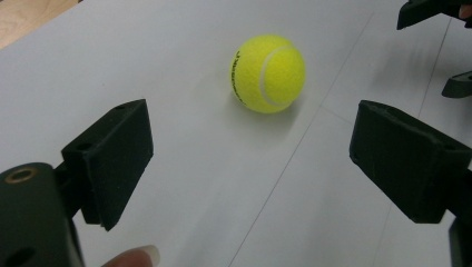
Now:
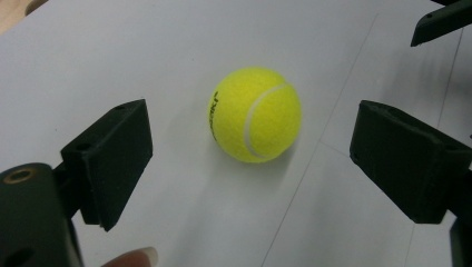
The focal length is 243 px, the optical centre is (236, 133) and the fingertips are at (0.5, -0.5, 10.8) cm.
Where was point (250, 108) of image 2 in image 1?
[265, 59]
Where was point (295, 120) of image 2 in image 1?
[300, 74]
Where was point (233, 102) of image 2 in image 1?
[252, 55]
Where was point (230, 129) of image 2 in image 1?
[249, 76]
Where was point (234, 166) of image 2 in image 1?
[248, 120]
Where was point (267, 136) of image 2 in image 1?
[278, 82]
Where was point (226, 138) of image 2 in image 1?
[245, 84]
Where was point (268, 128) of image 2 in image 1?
[279, 75]
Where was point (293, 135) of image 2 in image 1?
[299, 85]
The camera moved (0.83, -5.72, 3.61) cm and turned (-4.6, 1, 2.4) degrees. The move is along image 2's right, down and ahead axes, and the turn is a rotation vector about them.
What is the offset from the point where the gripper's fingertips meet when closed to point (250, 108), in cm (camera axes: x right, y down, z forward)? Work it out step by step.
Same point in image 1: (265, 59)
Lens distortion: small
Corrected for the turn = (265, 59) rotated by (4.6, -1, -2.4) degrees = (258, 36)
Disparity in y = 36 - 108 = -72 px
Pixels from centre = 36 - 133 = -97 px
Depth = (focal length × move down - pixels from centre × move ahead) / disparity = (243 × (-5.72) - (-97) × 3.61) / (-72) = (-1389.96 - (-350.17)) / (-72) = -1039.79 / (-72) = 14.4 cm
Right of the camera = (x - centre x) × depth / focal length = (250 - 236) × 14.4 / 243 = 0.8 cm
Down from the camera = (y - centre y) × depth / focal length = (108 - 133) × 14.4 / 243 = -1.5 cm
Offset = (right, down, depth) - fingertips = (0.8, -1.5, 14.4) - (0.5, -0.5, 10.8) = (0.3, -1.0, 3.6) cm
Between the fingers? no
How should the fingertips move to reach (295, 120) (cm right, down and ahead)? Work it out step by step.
Same point in image 1: (300, 74)
Lens distortion: small
Corrected for the turn = (300, 74) rotated by (4.6, -1, -2.4) degrees = (294, 51)
Disparity in y = 51 - 120 = -69 px
Pixels from centre = 51 - 133 = -82 px
Depth = (focal length × move down - pixels from centre × move ahead) / disparity = (243 × (-5.72) - (-82) × 3.61) / (-69) = (-1389.96 - (-296.02)) / (-69) = -1093.94 / (-69) = 15.9 cm
Right of the camera = (x - centre x) × depth / focal length = (295 - 236) × 15.9 / 243 = 3.9 cm
Down from the camera = (y - centre y) × depth / focal length = (120 - 133) × 15.9 / 243 = -0.9 cm
Offset = (right, down, depth) - fingertips = (3.9, -0.9, 15.9) - (0.5, -0.5, 10.8) = (3.4, -0.4, 5.1) cm
Between the fingers? no
